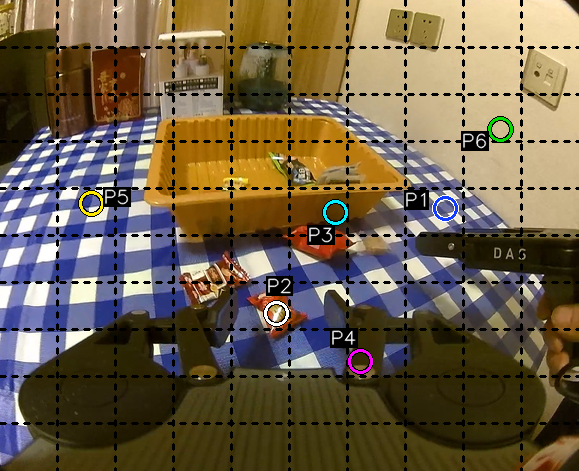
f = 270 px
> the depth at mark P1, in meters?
I'd estimate 0.380 meters.
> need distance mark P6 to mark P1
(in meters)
Best guess: 0.211 meters.
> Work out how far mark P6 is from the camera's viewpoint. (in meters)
Around 0.355 meters.
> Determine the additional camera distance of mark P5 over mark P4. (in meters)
Depth difference is 0.210 meters.
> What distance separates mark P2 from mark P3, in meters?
Approximately 0.140 meters.
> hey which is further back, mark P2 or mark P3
Mark P3 is farther.
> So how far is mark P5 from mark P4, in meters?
Around 0.341 meters, point to point.
